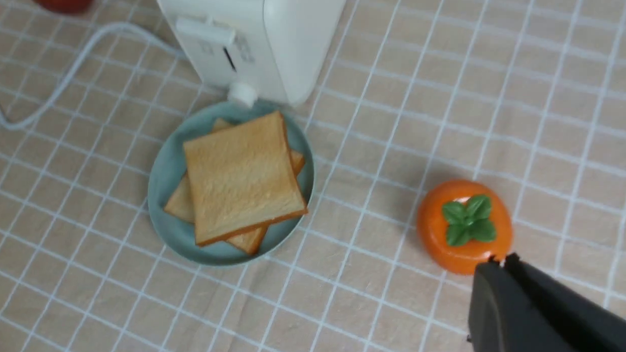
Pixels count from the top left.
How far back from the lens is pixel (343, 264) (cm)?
Approx. 46.5 cm.
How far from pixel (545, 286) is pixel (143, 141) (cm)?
Approx. 51.8 cm.
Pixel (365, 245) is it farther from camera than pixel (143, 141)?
No.
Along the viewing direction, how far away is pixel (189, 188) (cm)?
Approx. 47.9 cm.
